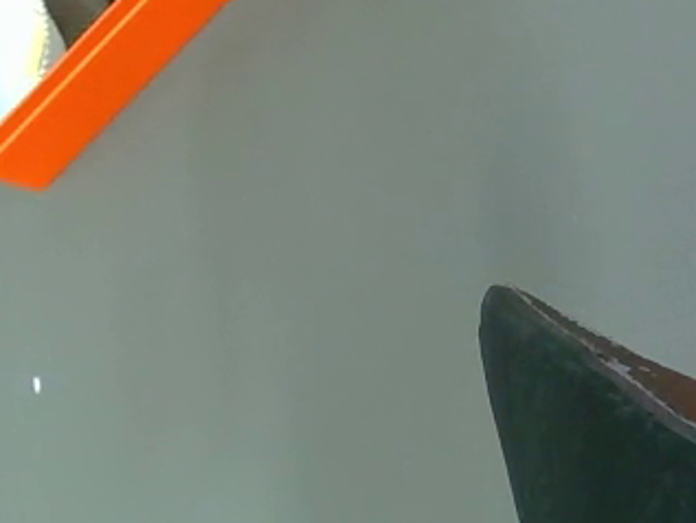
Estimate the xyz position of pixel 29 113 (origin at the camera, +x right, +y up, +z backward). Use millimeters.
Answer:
(-152, 71, -393)

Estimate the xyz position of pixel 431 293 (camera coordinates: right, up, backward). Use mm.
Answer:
(34, -13, -376)

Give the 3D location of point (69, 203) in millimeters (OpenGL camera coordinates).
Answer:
(-148, 31, -442)

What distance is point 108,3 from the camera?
1.312 ft

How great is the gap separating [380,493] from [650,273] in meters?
0.14

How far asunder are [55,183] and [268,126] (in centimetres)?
12.6

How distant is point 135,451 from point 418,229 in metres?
0.17

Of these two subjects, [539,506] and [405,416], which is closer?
[539,506]

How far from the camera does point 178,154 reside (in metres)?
0.42

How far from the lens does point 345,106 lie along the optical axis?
397mm

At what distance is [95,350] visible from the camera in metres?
0.43

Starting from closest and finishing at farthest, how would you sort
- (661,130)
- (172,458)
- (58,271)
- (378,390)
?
(661,130)
(378,390)
(172,458)
(58,271)

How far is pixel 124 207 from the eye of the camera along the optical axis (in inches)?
16.95

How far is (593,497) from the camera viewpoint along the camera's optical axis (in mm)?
109

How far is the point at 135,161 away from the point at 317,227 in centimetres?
10.7

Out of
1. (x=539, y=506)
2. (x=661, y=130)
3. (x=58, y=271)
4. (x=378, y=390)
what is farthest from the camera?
(x=58, y=271)

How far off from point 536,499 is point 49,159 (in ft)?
1.18

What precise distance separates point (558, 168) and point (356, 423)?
0.450 ft

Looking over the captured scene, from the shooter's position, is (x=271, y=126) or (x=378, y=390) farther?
(x=271, y=126)

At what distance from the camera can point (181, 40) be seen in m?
0.42

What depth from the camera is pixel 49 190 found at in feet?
1.47

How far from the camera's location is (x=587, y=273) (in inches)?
14.07

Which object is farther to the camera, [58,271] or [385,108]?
[58,271]
